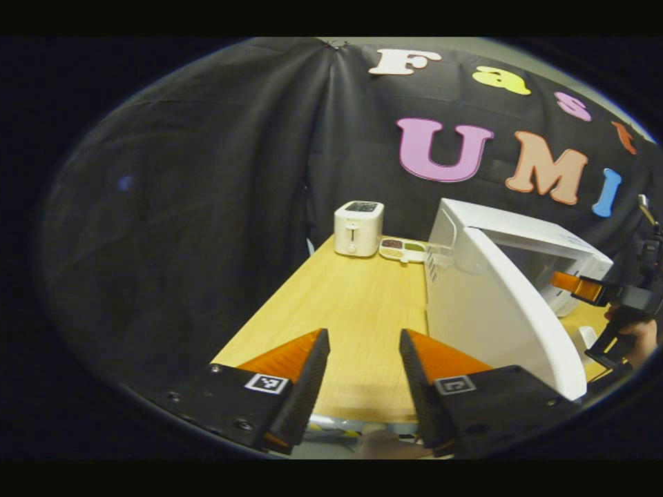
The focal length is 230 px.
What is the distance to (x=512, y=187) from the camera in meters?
0.554

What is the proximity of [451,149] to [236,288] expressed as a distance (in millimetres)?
884

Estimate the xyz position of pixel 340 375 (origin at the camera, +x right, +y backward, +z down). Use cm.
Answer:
(0.5, -28.9, 22.1)

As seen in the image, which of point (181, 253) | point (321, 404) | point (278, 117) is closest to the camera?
point (321, 404)

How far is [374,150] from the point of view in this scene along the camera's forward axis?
71.1 cm

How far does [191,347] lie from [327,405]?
497 mm

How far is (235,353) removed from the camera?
12.25 inches

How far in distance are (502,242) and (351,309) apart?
33.0cm

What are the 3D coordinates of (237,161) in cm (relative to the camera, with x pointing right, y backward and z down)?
(-26.5, -52.4, -26.7)

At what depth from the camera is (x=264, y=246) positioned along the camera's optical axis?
28.97 inches

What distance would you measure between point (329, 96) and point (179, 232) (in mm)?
726

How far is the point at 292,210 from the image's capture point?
81.6 centimetres

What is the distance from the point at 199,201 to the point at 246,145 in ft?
0.715

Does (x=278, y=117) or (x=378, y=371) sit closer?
(x=378, y=371)

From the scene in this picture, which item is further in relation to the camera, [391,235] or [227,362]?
[391,235]

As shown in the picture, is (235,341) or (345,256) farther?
(345,256)

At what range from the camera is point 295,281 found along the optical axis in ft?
1.729

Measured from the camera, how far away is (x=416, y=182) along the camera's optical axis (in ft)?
2.337

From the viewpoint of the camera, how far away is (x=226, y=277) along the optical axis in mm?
606

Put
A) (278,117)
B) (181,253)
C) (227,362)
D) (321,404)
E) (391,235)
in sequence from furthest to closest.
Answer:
(391,235) → (278,117) → (181,253) → (227,362) → (321,404)

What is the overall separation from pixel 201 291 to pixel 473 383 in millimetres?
635

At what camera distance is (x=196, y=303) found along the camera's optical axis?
1.688ft

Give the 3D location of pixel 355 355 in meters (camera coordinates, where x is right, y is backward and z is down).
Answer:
(0.034, -0.327, 0.203)
